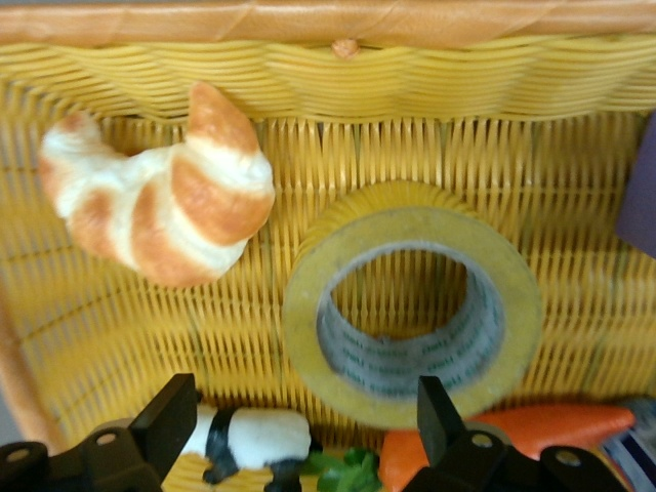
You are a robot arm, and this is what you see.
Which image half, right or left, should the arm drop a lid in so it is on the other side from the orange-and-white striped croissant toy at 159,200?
right
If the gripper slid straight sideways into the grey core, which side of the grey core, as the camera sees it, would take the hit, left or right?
left
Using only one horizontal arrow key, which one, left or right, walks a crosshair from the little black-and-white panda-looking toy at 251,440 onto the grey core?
right
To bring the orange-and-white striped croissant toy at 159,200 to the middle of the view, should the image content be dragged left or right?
right
